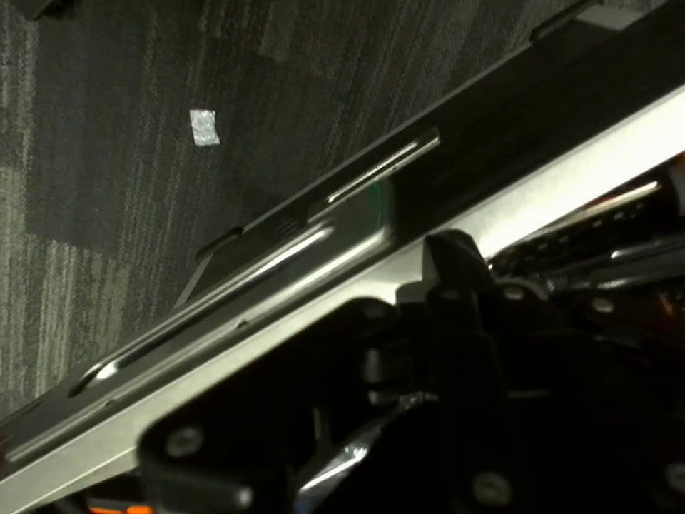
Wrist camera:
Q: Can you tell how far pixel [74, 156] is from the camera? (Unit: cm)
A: ~100.4 cm.
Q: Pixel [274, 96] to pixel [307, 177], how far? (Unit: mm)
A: ~153 mm.
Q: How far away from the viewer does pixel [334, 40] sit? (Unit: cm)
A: ~87.8 cm.
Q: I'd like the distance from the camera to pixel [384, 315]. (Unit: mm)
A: ~116 mm.
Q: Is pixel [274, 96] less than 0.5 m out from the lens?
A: No.
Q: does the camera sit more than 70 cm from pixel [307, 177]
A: Yes.
